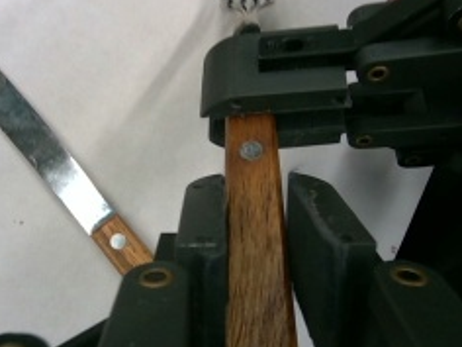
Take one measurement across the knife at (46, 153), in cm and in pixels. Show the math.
True size ≈ 1.4 cm
Edge pixels: (32, 165), (59, 142)
Apparent size = √((59 − 32)² + (165 − 142)²) = 35 px
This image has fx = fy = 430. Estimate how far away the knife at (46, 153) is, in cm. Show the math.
Depth = focal length × true size ÷ apparent size = 430 × 1.4 ÷ 35 = 17.2 cm
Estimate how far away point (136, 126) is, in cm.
18.3
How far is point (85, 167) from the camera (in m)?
0.176
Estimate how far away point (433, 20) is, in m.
0.081
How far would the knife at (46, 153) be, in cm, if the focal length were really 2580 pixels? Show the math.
Depth = focal length × true size ÷ apparent size = 2580 × 1.4 ÷ 35 = 103.2 cm
